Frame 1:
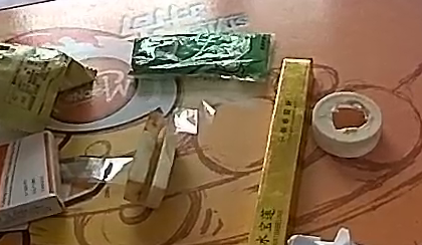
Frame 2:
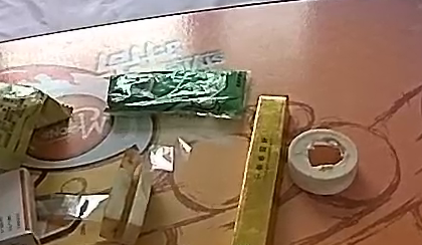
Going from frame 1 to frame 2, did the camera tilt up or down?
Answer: up
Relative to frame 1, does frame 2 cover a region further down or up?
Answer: up
